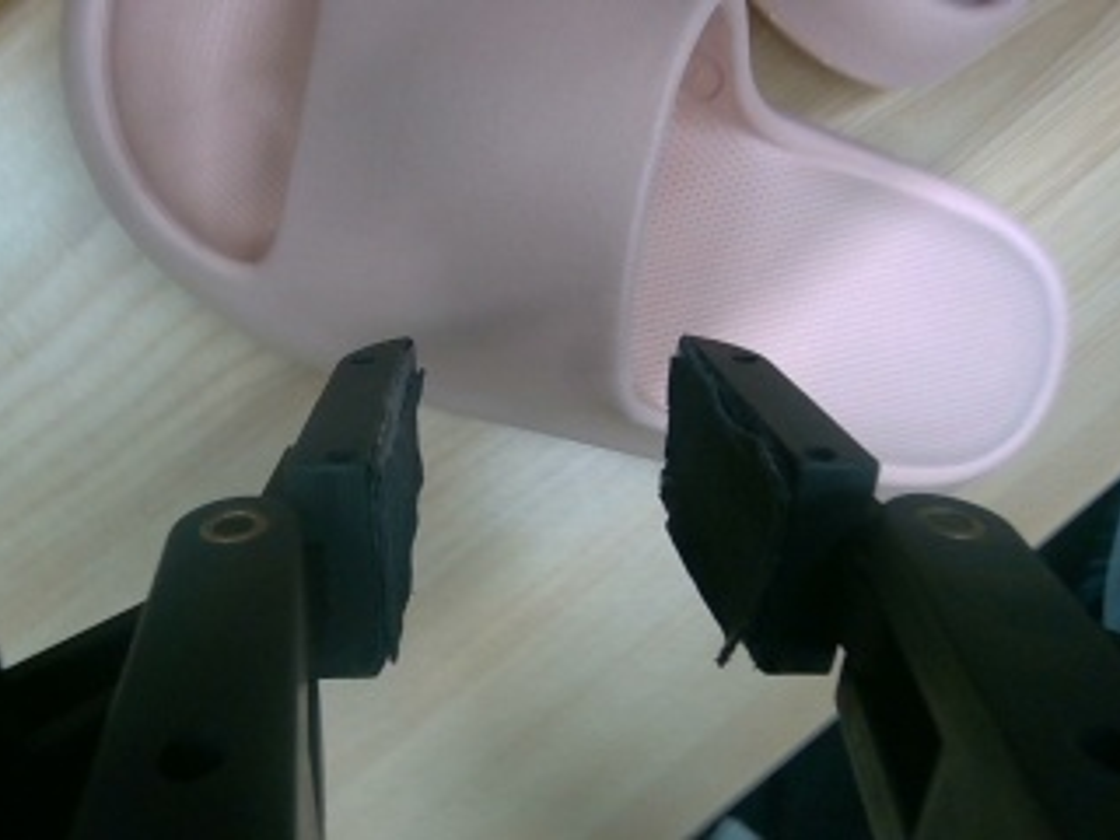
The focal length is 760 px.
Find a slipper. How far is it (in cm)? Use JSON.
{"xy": [505, 180], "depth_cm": 15.0}
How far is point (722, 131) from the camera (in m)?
0.202
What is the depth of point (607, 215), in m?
0.147
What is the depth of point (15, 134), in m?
0.183
